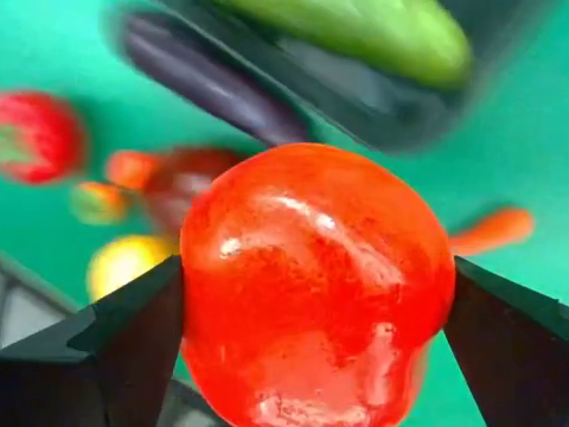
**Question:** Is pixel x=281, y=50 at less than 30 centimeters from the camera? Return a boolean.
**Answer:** True

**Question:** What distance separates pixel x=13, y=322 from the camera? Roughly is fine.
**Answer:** About 41 centimeters

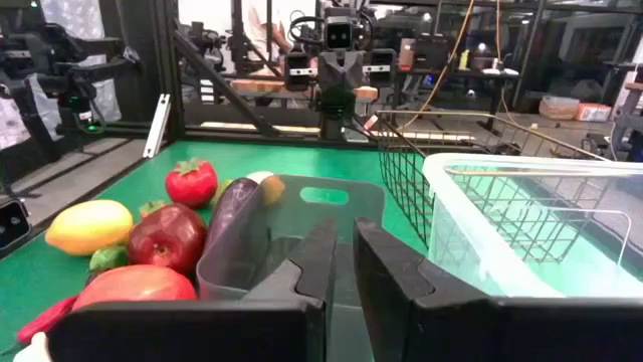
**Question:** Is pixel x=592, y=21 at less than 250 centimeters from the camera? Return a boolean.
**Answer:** False

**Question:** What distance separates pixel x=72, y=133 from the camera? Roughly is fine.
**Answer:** About 79 centimeters

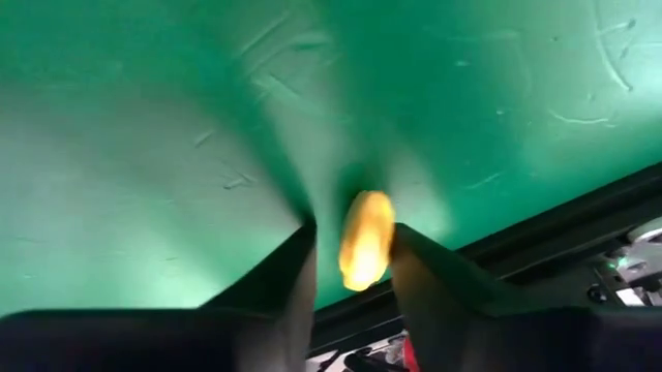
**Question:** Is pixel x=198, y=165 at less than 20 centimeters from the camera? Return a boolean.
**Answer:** True

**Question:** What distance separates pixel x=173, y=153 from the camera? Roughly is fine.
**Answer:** About 8 centimeters

